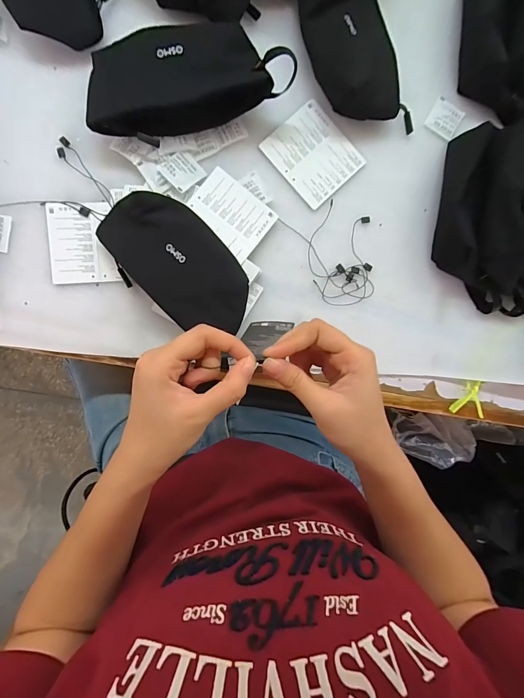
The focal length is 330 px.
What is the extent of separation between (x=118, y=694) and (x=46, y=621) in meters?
0.151

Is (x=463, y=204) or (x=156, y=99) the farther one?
(x=463, y=204)

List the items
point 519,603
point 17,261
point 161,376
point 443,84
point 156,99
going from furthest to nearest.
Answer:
point 519,603, point 443,84, point 17,261, point 156,99, point 161,376

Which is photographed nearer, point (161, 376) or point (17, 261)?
point (161, 376)

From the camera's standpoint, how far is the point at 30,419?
1.093m

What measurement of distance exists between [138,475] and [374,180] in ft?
1.360

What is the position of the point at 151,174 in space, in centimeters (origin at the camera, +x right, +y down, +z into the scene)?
(-12.6, -19.9, 37.2)

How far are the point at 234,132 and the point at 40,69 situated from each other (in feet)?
0.739

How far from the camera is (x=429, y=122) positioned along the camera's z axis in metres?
0.408

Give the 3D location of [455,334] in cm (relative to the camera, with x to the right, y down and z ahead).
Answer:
(24.7, -1.9, 41.7)

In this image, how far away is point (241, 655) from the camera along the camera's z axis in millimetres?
186

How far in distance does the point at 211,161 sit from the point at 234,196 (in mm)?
51

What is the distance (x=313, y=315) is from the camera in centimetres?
39.9

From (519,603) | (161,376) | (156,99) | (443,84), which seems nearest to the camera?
(161,376)

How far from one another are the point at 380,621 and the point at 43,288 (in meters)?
0.432

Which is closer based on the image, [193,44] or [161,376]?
[161,376]

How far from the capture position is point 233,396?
0.225 meters

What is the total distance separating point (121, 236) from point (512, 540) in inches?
38.01

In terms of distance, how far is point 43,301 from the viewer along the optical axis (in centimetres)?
37.1

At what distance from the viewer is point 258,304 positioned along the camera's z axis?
389 mm

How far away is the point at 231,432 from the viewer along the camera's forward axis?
0.389 m

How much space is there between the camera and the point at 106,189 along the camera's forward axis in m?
0.373

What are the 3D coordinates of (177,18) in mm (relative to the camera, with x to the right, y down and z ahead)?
(-98, -384, 379)
